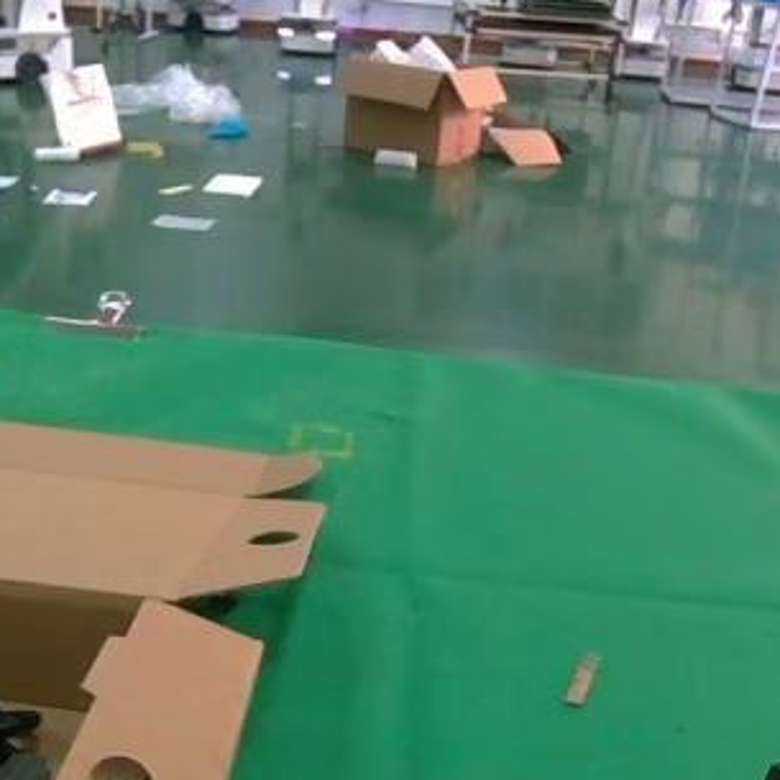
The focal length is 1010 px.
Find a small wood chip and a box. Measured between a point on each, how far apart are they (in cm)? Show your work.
Small wood chip: pixel (589, 663), depth: about 46.1 cm
Box: pixel (413, 108), depth: about 418.1 cm
Offset across the image: about 118.8 cm
Depth offset = 418.1 - 46.1 = 372.0 cm
Total distance = sqrt(offset across the image^2 + depth offset^2) = sqrt(118.8^2 + 372.0^2) = 390.5 cm
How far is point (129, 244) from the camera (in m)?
3.281
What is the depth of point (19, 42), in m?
5.192
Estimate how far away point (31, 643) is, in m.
0.404
